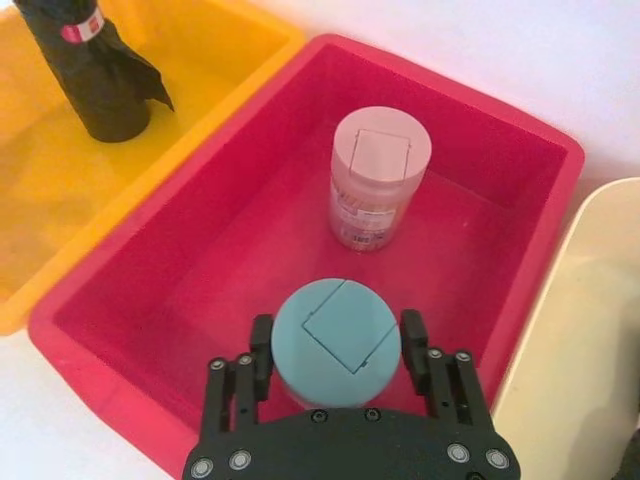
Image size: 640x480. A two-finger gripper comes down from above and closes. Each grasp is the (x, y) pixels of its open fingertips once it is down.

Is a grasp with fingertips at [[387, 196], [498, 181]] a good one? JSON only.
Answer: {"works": false, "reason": "finger_hits_object"}

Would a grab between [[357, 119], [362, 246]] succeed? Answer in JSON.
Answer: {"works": true}

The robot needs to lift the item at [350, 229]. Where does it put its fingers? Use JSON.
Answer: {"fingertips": [[313, 163], [435, 193]]}

